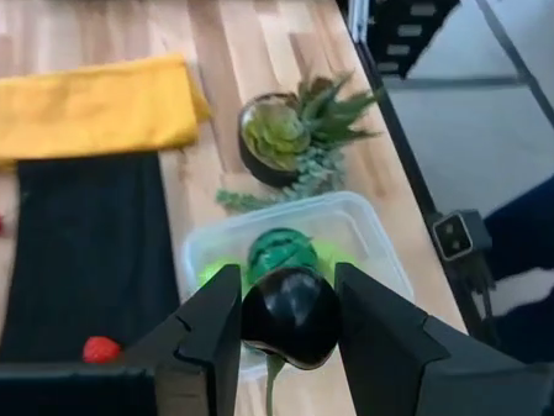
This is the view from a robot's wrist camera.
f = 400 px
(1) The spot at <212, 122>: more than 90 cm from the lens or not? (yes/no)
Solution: no
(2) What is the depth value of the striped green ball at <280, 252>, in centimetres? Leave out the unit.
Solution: 32.7
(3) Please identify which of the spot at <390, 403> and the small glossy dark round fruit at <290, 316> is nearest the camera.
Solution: spot at <390, 403>
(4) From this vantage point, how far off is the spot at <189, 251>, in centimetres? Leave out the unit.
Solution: 30.7
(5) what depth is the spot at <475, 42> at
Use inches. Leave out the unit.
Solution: 83.3
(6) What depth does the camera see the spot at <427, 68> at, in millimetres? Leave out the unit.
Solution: 1927
